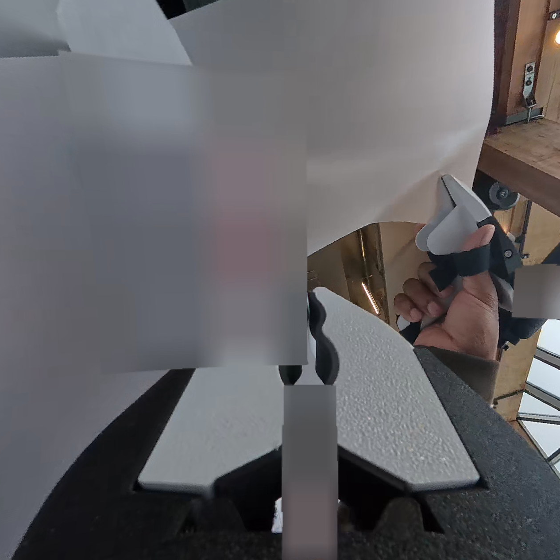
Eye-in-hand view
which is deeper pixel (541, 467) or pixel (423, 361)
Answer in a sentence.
Between pixel (541, 467) and pixel (423, 361), the object deeper in the scene is pixel (423, 361).
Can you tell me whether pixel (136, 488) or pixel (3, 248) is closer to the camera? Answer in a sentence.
Between pixel (3, 248) and pixel (136, 488), the nearer to the camera turns out to be pixel (136, 488).
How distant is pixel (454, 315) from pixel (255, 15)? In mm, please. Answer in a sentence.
The distance from pixel (255, 15) to pixel (454, 315) is 276 millimetres.
